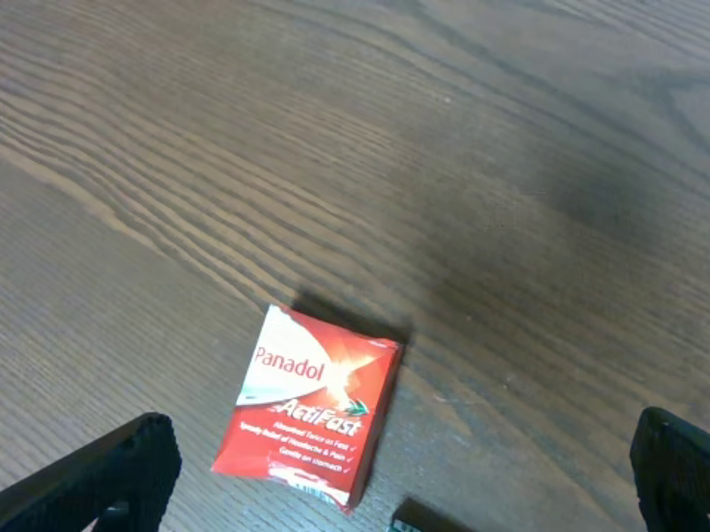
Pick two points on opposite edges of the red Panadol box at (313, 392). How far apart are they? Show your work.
Physical size ≈ 7.7 cm
Opposite edges: (286, 482), (334, 325)
Size in the image = √((334 - 286)² + (482 - 325)²) = 164 px
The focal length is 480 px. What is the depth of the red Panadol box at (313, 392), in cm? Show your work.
Depth = focal length · physical size / size in the image = 480 · 7.7 / 164 = 22.5 cm
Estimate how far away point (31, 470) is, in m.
0.265
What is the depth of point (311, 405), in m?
0.231
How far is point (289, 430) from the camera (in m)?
0.227
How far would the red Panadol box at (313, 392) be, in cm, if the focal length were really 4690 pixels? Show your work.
Depth = focal length · physical size / size in the image = 4690 · 7.7 / 164 = 220.2 cm
